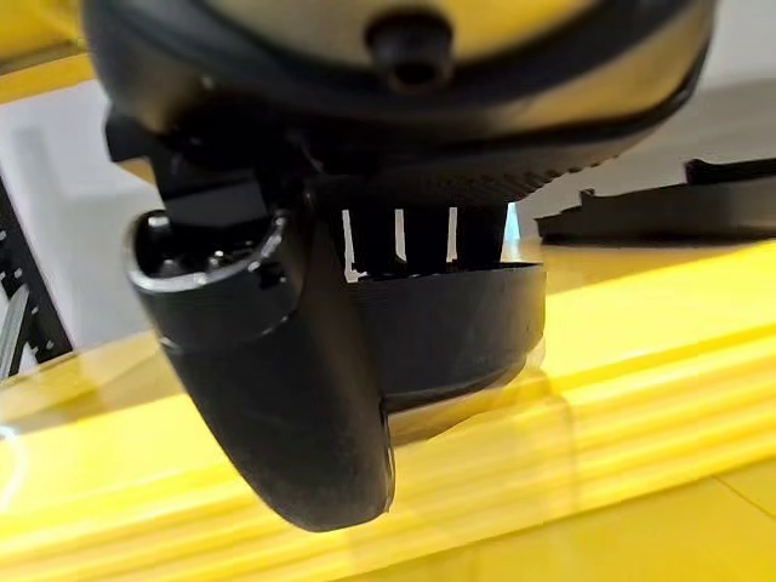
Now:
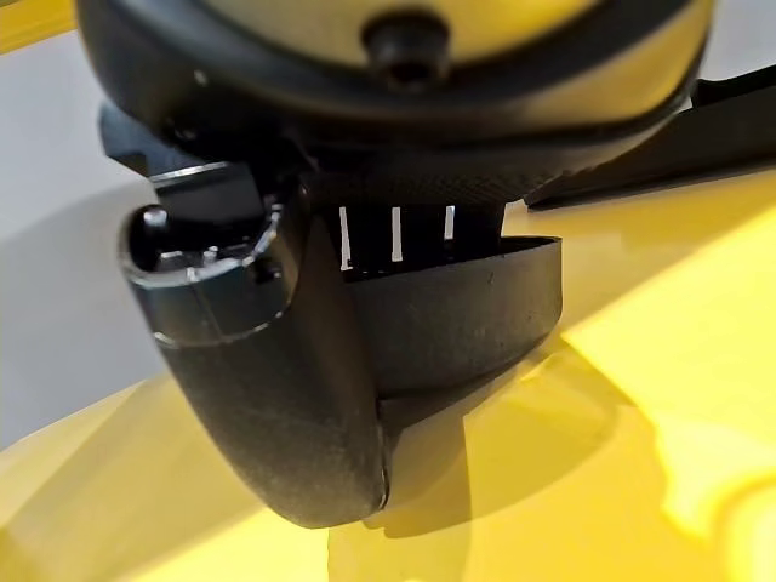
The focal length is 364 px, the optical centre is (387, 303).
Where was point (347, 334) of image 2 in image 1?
on the gripper
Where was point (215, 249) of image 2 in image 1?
on the gripper
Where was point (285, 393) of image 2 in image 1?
on the gripper
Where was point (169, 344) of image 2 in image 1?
on the gripper
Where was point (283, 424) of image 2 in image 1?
on the gripper
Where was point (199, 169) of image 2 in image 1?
moved
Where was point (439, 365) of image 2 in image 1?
on the gripper
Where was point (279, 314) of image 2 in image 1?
on the gripper
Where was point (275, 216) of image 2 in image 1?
on the gripper
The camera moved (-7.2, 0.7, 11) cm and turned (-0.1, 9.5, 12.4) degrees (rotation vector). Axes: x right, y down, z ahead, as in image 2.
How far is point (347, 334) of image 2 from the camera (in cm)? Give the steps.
In image 1: it moves with the camera, so can't triangulate
Depth by eye ≈ 6.7 cm
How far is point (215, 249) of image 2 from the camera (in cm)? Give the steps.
In image 1: it moves with the camera, so can't triangulate
Depth by eye ≈ 5.8 cm
